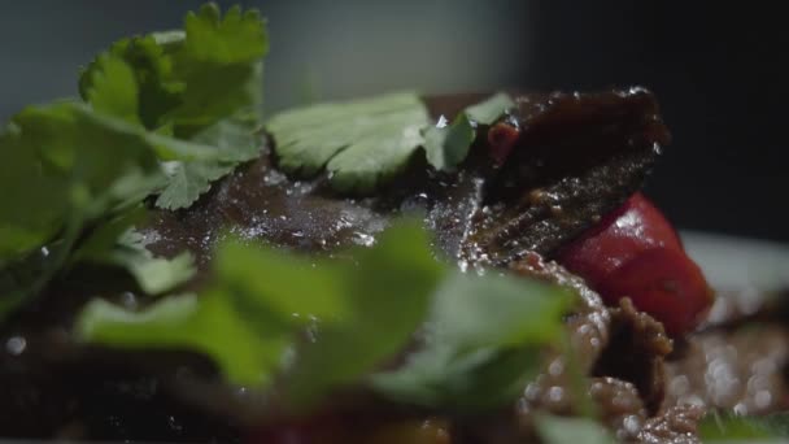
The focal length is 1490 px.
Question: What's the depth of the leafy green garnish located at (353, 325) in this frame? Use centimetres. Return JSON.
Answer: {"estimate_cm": 11.9}

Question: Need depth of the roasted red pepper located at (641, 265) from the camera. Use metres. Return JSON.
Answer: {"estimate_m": 0.166}

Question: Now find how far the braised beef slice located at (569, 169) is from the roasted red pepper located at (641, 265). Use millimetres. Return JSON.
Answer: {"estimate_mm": 14}

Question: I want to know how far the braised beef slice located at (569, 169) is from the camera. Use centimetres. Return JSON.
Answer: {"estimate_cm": 16.4}

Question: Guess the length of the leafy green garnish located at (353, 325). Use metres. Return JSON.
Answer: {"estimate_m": 0.038}

